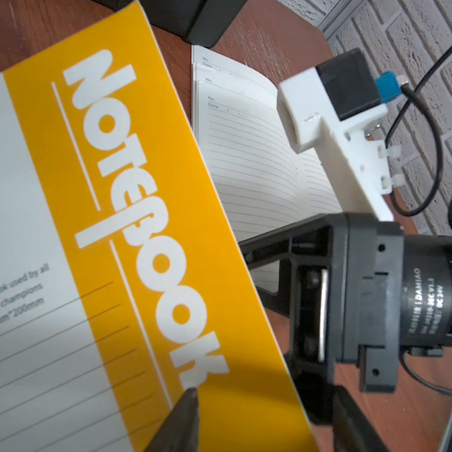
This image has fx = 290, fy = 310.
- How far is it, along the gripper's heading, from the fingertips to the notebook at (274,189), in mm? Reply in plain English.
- Around 226 mm to go.
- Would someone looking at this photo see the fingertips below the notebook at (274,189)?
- Yes.
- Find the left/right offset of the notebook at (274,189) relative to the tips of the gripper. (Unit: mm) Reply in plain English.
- 8 mm right, approximately.
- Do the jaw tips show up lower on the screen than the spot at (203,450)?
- No.
